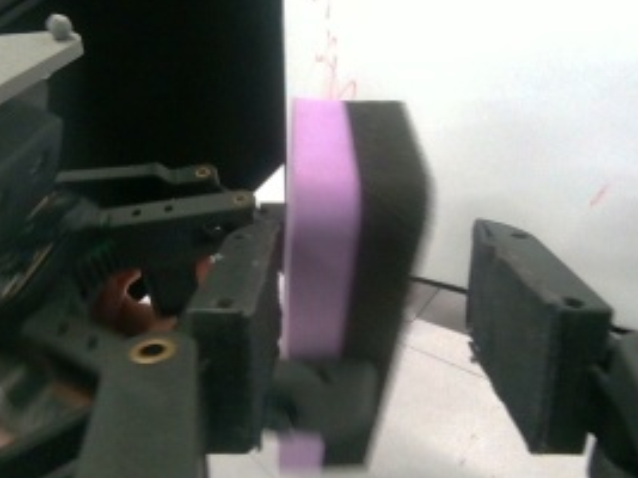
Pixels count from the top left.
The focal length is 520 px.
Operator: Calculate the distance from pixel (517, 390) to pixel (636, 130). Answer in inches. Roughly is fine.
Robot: ~5 in
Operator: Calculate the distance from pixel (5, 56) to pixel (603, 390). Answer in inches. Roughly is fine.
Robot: ~6 in
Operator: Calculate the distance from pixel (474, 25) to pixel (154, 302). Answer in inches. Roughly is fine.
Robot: ~7 in
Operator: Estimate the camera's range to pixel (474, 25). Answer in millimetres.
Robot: ~219 mm
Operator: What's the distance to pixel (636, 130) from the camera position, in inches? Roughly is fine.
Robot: ~7 in
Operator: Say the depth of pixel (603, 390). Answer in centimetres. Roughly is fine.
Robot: ~7 cm
